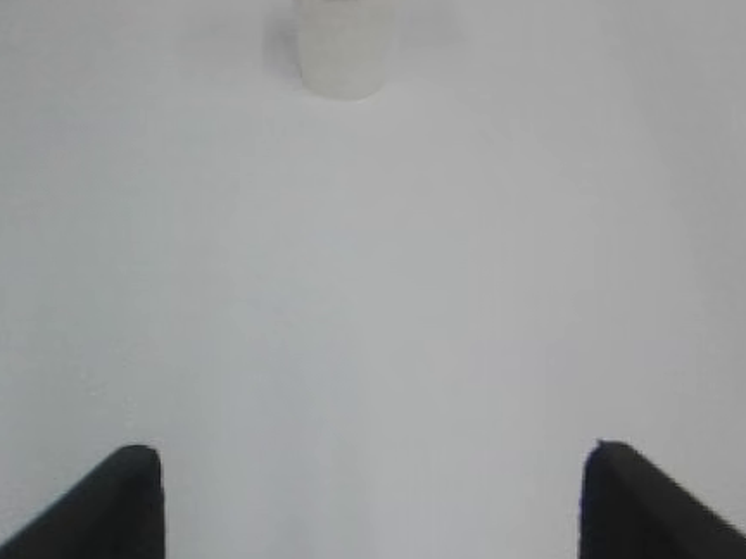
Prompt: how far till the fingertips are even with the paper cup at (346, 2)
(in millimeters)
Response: The paper cup at (346, 2): 390 mm.

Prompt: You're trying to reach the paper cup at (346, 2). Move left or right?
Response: I'm going with left.

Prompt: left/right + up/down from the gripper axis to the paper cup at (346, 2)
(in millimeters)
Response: You'd move 11 mm left and 49 mm up.

